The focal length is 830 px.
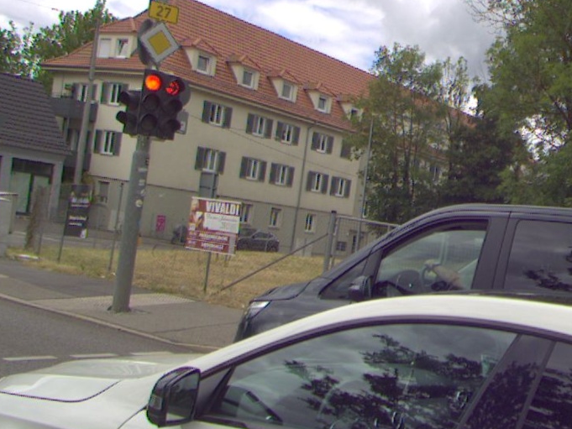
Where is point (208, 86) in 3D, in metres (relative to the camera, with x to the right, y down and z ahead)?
(-4.45, -7.55, 53.56)

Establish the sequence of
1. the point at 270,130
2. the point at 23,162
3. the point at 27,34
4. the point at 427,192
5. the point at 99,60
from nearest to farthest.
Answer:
the point at 427,192
the point at 23,162
the point at 99,60
the point at 270,130
the point at 27,34

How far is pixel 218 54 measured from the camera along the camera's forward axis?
55056 millimetres

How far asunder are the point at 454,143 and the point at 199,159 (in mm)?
16809

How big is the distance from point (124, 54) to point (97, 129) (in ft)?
16.0

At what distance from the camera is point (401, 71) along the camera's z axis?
4369 cm

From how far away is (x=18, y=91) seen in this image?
1912 inches

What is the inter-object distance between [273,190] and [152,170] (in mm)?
10370

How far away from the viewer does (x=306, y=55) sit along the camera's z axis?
218 feet

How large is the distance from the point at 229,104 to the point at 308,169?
8.95 metres

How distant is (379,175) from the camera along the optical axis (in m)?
45.0

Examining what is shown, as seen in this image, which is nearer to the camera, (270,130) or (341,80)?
(270,130)

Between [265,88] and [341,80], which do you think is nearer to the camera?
[265,88]

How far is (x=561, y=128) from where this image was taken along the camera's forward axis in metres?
27.5

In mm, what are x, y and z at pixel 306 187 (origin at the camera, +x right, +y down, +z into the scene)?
(1672, -1886, 61938)

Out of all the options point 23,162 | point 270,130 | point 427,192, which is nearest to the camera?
point 427,192

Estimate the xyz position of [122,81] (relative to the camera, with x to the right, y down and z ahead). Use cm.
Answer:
(-940, -757, 5305)

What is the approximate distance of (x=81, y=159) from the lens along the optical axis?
4793 centimetres

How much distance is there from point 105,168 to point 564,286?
52.5 metres

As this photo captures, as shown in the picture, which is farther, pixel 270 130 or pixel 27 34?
pixel 27 34

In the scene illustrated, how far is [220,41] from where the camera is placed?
2290 inches

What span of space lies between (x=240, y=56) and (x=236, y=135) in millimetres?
5481

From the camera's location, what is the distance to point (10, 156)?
1792 inches
